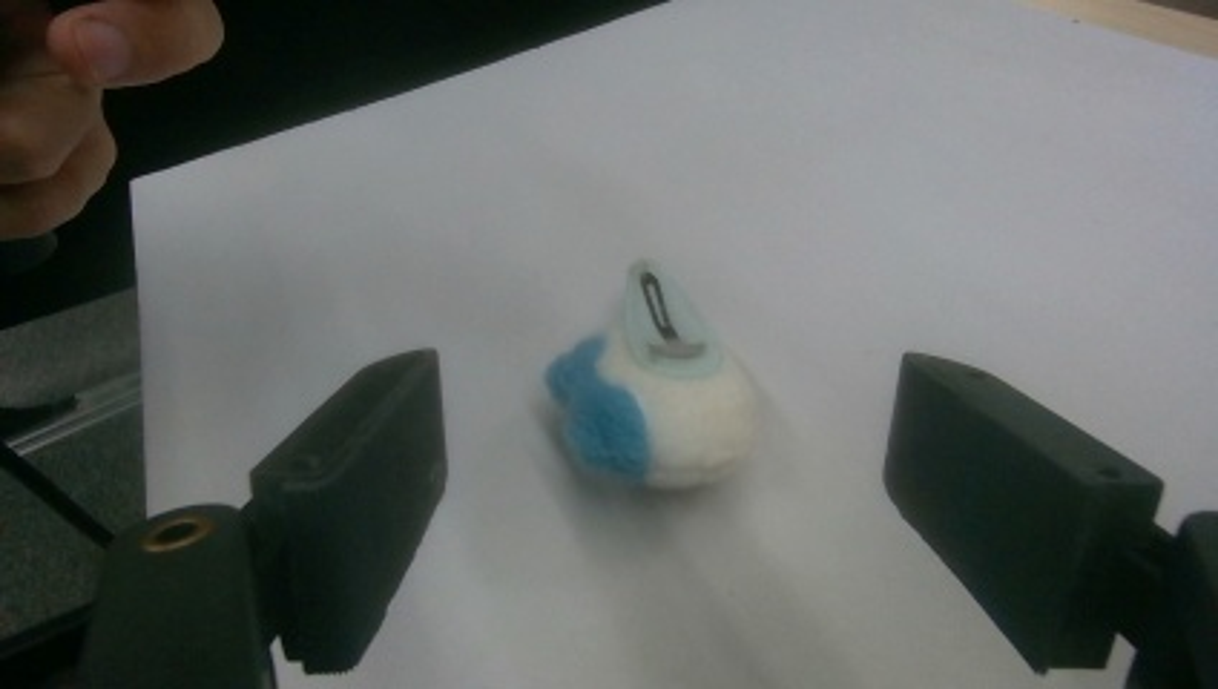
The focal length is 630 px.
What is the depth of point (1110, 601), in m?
0.062
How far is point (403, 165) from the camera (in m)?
0.329
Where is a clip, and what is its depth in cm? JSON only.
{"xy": [653, 397], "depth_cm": 16.4}
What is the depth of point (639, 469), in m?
0.160
